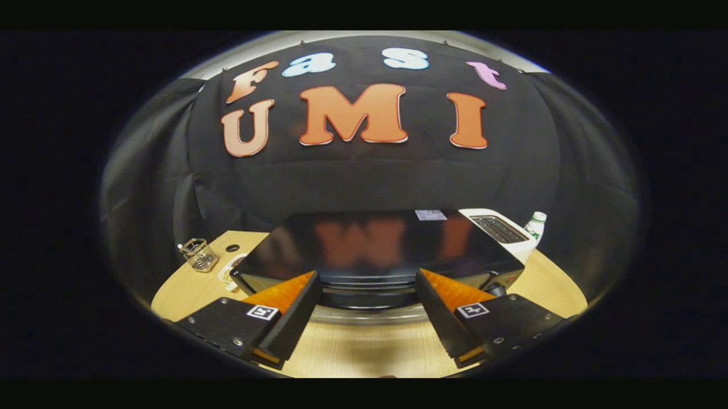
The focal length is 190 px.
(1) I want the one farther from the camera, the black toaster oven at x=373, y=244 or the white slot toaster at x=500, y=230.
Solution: the white slot toaster
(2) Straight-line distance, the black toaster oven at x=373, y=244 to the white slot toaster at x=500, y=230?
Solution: around 0.325m
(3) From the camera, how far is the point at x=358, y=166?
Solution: around 0.715m
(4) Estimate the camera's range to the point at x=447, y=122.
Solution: around 0.618m
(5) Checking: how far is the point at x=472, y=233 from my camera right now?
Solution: around 0.271m
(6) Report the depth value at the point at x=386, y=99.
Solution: around 0.598m
